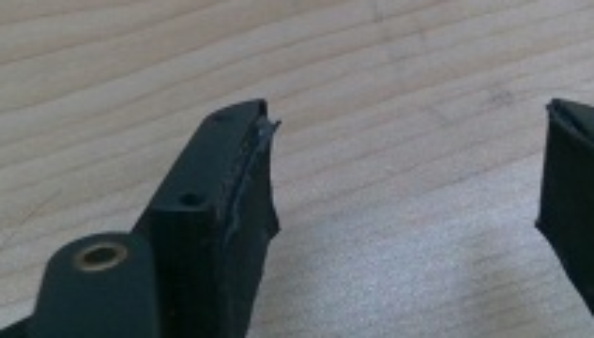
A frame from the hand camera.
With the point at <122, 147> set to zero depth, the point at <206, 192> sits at -2.7 inches.
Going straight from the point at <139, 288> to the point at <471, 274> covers 3.1 inches.
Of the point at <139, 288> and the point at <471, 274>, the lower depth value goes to the point at <139, 288>.
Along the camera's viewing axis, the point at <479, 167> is 5.2 inches out.
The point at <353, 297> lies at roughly 4.9 inches from the camera.
